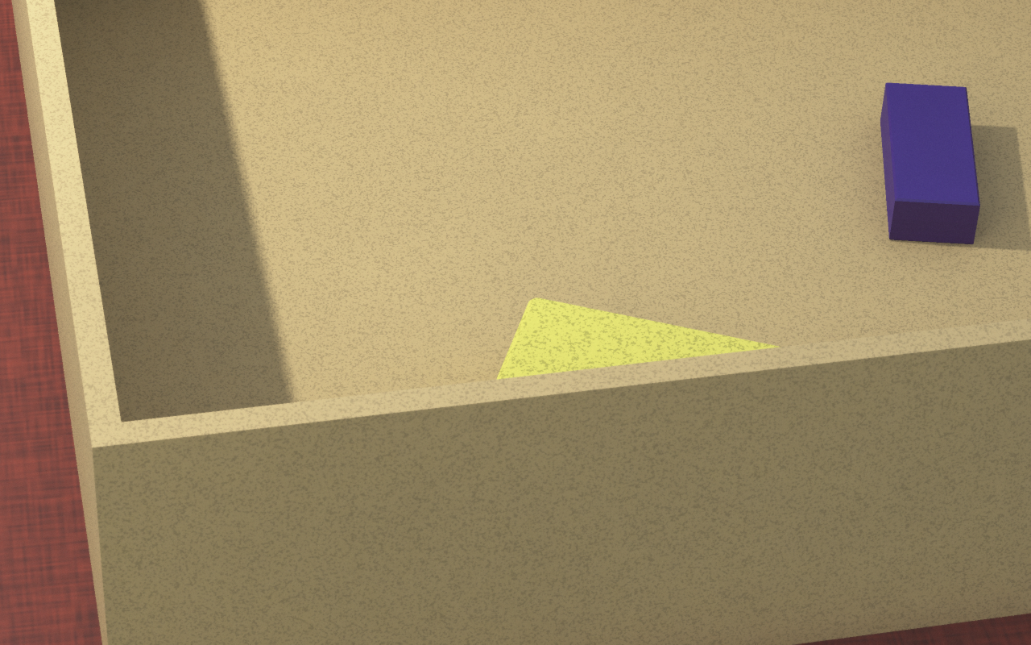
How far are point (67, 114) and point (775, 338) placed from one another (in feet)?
0.880

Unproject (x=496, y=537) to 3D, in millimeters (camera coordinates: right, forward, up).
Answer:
(-6, 881, -64)

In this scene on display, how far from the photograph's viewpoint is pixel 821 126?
114.4 centimetres

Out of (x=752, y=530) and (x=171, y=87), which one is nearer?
(x=752, y=530)

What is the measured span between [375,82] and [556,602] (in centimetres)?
31.6

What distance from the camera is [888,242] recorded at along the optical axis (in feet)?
3.583

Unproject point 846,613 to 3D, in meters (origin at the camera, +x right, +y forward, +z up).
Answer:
(0.105, 0.936, -0.092)

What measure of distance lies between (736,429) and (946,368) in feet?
0.213

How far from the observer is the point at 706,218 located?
1.099m

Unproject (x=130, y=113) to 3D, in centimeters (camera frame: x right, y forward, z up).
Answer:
(-14.8, 113.6, 8.0)

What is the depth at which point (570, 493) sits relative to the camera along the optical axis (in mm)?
875

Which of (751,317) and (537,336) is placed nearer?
(537,336)

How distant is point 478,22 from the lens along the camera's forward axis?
1189 mm

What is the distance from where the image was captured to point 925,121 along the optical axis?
111.7 cm

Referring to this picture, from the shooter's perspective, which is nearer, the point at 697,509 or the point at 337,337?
the point at 697,509

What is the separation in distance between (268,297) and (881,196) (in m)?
0.236

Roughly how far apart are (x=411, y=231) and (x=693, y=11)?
18.4 cm

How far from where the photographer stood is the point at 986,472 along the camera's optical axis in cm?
90.7

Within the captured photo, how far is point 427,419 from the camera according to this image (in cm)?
84.4

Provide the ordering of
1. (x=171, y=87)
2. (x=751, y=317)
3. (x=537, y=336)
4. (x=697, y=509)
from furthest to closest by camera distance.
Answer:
(x=171, y=87), (x=751, y=317), (x=537, y=336), (x=697, y=509)

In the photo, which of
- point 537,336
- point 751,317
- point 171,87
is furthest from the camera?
point 171,87

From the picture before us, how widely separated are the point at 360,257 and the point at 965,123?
236 millimetres

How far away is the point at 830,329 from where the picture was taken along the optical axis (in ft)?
3.457
